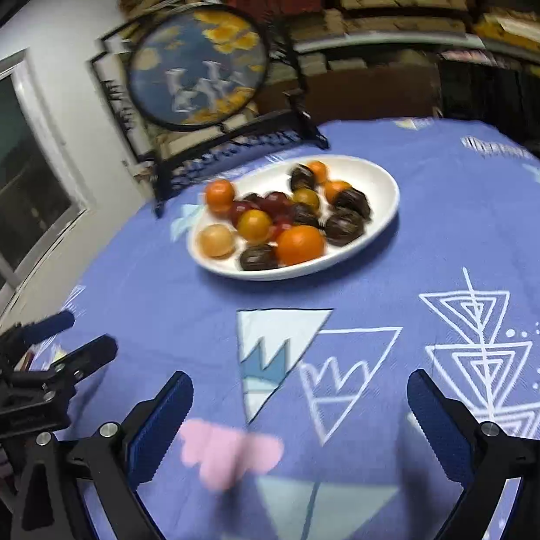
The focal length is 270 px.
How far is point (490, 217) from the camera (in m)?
0.246
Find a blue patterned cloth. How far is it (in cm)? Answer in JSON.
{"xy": [300, 458], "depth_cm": 15.0}
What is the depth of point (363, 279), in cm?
23.9
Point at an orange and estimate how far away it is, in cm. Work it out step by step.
Location: (300, 243)
Opposite edges: (275, 251), (323, 236)
Size in pixels = sqrt((323 - 275)**2 + (251 - 236)**2) = 50 px
Physical size ~ 4.4 cm
Depth = focal length * physical size / size in pixels = 270 * 4.4 / 50 = 23.8 cm
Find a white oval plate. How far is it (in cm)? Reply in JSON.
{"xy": [365, 176], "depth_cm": 32.3}
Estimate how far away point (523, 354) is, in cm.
14.7
